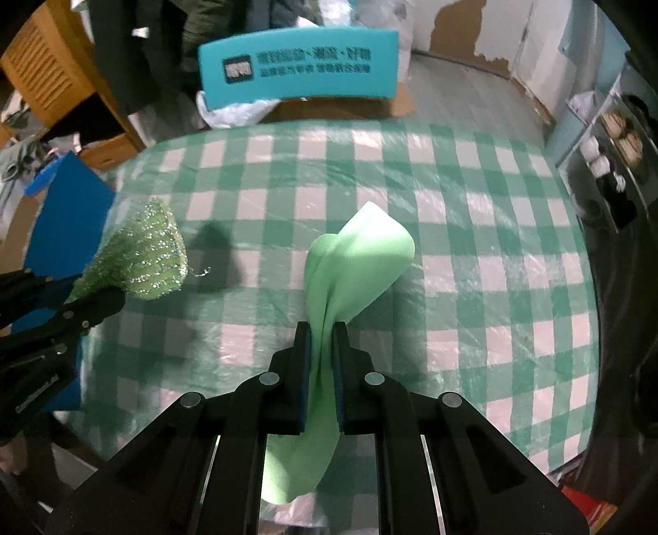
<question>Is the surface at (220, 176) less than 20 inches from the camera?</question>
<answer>yes</answer>
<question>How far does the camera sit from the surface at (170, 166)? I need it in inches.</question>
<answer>10.2 inches</answer>
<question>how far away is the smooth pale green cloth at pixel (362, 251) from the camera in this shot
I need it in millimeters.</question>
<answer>135 millimeters</answer>
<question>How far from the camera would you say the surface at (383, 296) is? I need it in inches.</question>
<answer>8.3 inches</answer>
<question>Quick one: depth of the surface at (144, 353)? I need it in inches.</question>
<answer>7.6 inches</answer>
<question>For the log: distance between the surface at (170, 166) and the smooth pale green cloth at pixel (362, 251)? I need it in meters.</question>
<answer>0.267 meters</answer>
